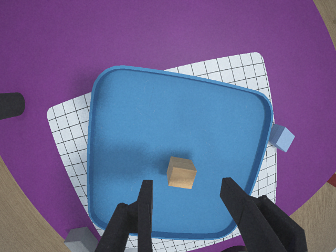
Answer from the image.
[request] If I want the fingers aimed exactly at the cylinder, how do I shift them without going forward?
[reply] 24.4 cm to the left and 8.3 cm up in the gripper frame.
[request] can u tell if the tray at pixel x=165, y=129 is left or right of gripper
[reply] Going by the photo, left.
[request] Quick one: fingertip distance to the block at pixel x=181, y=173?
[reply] My estimate: 4.9 cm.
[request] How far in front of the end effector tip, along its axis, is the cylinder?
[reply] The cylinder: 3.2 cm.
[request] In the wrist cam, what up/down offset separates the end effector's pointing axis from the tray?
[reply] Should be 4.1 cm up.
